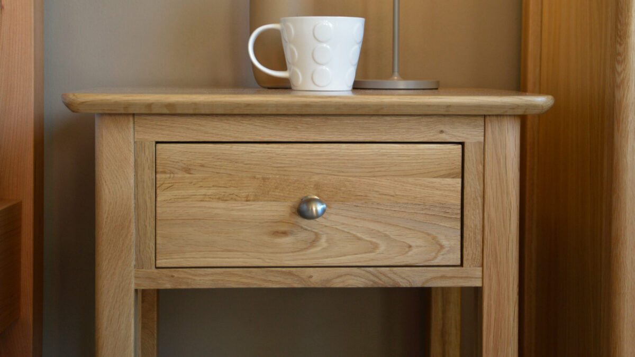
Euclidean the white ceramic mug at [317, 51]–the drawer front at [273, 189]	16cm
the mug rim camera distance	99cm
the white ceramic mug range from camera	100cm
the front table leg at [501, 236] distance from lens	94cm
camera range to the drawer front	93cm
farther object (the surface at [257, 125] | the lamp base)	the lamp base
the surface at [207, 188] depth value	93cm
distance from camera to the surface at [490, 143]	94cm
